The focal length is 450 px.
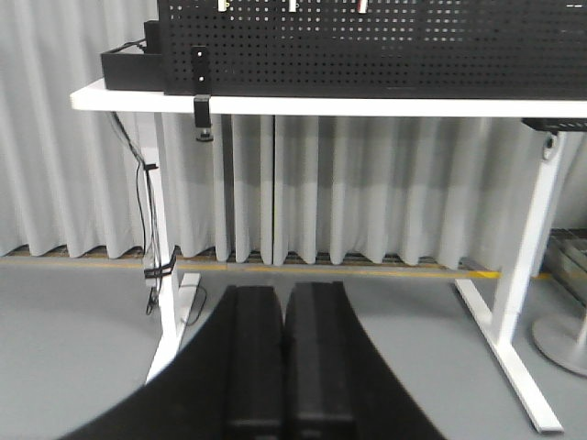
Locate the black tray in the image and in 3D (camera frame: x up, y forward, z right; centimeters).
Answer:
(134, 65), at (27.0, 90.8, -29.6)

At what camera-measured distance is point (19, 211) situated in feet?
5.945

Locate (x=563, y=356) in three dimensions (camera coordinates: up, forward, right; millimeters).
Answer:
(-480, 1404, 865)

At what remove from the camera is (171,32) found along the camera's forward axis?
858 millimetres

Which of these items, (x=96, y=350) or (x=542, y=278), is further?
(x=542, y=278)

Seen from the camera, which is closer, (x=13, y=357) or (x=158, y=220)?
(x=158, y=220)

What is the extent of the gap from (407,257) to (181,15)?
4.451 ft

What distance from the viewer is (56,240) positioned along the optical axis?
192.3cm

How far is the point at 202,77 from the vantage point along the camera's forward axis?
0.888m

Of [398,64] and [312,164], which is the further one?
[312,164]

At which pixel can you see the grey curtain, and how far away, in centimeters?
(367, 182), 174.2 centimeters

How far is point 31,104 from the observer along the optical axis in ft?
5.488

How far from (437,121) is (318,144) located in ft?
1.403

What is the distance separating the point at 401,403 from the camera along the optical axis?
0.075 meters

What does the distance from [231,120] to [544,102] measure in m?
0.997

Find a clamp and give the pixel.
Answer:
(202,110)

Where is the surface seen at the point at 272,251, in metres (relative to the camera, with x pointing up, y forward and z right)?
(-0.205, 1.815, -0.040)

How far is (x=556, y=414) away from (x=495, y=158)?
0.893 meters

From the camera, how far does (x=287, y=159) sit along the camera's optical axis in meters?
1.669

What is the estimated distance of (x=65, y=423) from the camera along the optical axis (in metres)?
1.173
